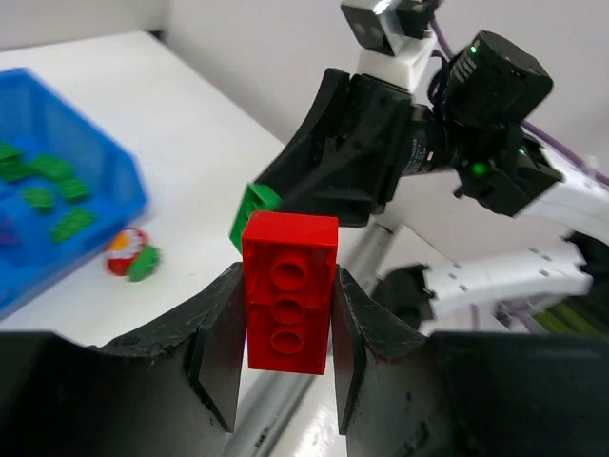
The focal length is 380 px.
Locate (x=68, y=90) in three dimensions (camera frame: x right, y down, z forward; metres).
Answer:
(-0.423, -0.252, 0.660)

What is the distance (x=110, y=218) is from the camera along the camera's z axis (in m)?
0.49

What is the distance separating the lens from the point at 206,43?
87.2 cm

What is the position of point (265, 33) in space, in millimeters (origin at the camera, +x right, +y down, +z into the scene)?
(-82, -419, 785)

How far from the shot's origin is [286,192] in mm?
300

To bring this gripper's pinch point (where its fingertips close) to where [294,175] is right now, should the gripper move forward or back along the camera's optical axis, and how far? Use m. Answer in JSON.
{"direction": "forward", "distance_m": 0.148}

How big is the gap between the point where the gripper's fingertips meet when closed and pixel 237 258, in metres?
0.47

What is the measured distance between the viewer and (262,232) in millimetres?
130

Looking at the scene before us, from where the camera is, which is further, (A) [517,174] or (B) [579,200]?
(B) [579,200]

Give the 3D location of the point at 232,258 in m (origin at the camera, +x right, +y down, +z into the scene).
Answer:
(-0.116, 0.043, 0.605)

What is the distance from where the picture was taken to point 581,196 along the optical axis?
36.3 cm

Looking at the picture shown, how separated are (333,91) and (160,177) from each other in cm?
44.6

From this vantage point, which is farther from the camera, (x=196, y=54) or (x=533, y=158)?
(x=196, y=54)

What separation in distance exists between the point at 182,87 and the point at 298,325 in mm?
842

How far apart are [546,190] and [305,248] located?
0.32 m

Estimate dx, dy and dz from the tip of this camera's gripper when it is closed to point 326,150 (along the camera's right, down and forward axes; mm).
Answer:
(24, -82, 150)

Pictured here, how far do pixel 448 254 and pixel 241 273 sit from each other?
2.592 feet

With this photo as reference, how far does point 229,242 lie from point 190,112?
325mm

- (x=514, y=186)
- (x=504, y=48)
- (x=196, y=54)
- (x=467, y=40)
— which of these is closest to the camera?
(x=504, y=48)

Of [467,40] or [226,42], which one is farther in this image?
[226,42]

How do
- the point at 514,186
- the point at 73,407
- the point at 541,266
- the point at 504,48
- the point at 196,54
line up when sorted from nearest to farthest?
the point at 73,407 < the point at 504,48 < the point at 514,186 < the point at 541,266 < the point at 196,54

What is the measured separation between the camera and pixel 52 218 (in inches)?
19.99

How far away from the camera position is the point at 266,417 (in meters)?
0.08

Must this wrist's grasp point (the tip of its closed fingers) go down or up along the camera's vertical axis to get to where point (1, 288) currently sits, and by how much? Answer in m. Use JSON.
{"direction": "down", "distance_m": 0.043}

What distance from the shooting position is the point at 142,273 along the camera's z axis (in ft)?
1.65

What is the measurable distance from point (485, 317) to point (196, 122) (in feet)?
2.41

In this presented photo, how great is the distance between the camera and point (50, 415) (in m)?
0.03
